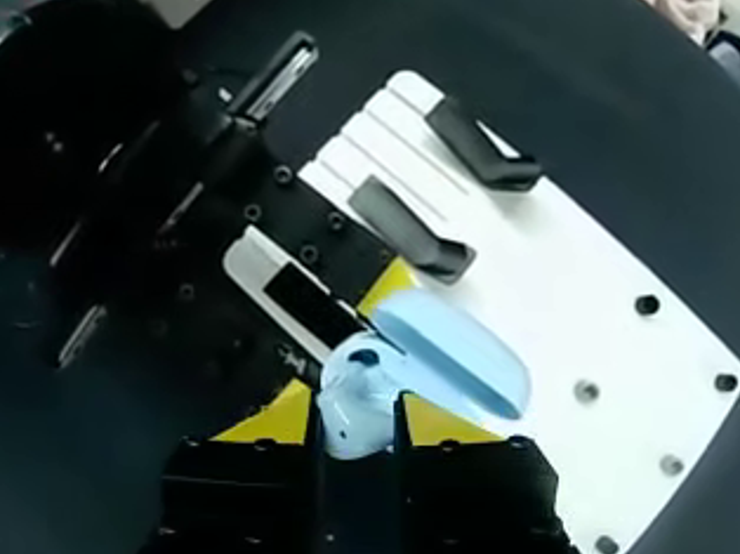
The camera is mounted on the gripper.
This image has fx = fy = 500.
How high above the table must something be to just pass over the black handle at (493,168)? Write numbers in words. Four centimetres.
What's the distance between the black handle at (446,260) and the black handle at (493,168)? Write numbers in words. Six centimetres.
